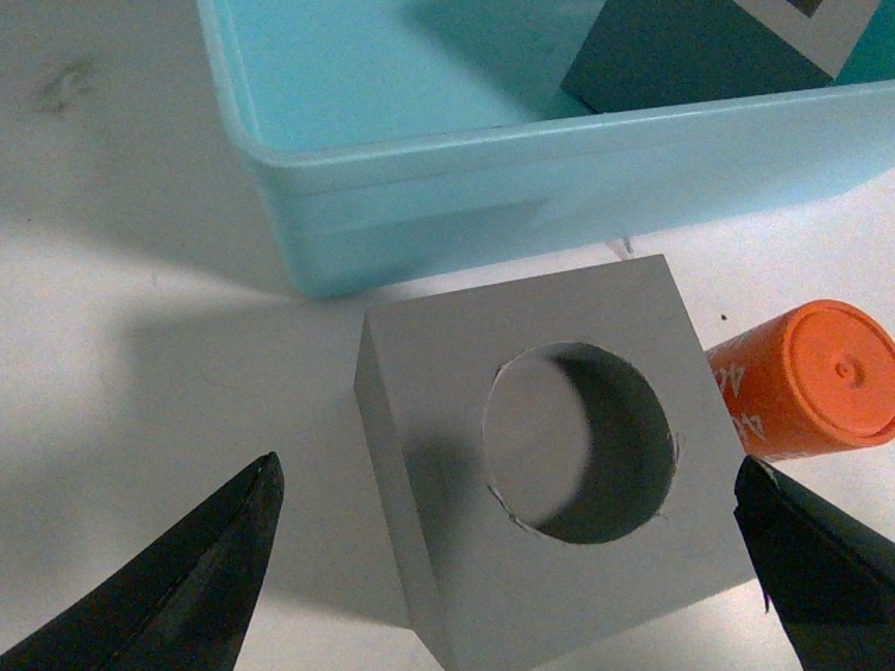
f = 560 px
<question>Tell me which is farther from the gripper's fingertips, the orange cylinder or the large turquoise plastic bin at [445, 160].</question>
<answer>orange cylinder</answer>
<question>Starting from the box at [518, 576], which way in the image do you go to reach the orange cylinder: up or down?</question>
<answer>up</answer>
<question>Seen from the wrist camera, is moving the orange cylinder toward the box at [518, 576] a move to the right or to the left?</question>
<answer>left</answer>
